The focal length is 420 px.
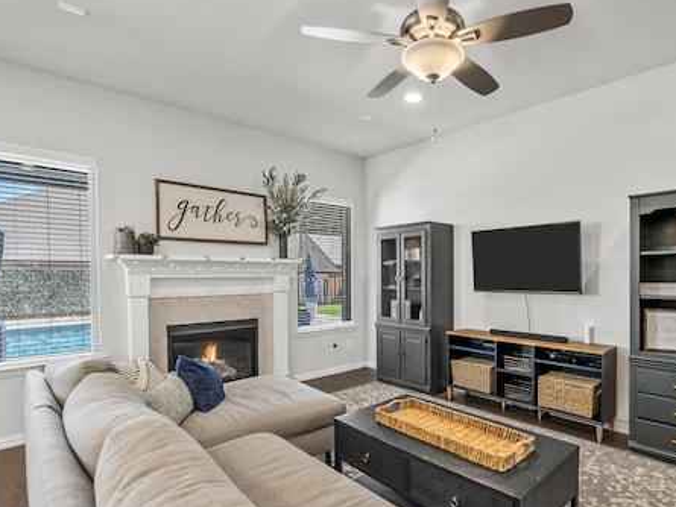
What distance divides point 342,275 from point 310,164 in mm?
1486

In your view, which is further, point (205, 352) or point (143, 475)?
point (205, 352)

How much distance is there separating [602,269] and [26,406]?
400 centimetres

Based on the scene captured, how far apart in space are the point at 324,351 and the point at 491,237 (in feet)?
8.41

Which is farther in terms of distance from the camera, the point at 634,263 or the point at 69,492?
the point at 634,263

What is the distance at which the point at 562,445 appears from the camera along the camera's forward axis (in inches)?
73.3

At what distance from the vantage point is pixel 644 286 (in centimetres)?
288

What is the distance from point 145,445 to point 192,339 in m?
3.30

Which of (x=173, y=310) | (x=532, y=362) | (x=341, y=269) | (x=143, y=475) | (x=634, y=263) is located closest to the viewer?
(x=143, y=475)

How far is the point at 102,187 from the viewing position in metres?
4.00

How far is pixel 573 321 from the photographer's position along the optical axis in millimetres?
3514

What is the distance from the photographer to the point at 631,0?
92.8 inches

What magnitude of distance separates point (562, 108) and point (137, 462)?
4112mm

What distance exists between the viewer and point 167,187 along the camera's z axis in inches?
169

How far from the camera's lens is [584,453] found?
2.75m

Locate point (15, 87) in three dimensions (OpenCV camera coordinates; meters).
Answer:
(-2.42, -1.25, 3.69)

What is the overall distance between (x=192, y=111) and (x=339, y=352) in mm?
3225

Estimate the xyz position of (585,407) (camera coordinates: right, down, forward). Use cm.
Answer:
(199, 124, 302)

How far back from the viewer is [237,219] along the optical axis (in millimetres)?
4696

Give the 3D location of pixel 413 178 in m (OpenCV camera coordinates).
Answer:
(0.98, -0.92, 5.19)

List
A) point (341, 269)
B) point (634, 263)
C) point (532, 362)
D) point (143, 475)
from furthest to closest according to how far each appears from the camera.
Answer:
1. point (341, 269)
2. point (532, 362)
3. point (634, 263)
4. point (143, 475)

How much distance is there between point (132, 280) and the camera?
3958 mm

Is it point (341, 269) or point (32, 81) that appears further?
point (341, 269)
